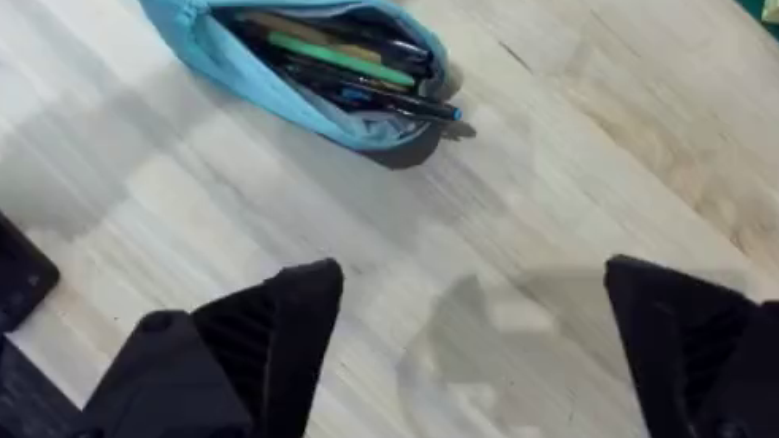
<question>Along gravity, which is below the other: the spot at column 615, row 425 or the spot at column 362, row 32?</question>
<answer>the spot at column 615, row 425</answer>
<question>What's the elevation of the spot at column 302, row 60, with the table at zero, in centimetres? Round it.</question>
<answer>approx. 3 centimeters</answer>
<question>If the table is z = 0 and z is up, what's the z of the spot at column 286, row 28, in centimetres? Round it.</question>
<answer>approx. 3 centimeters</answer>
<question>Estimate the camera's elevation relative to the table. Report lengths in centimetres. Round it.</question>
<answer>approx. 45 centimeters</answer>
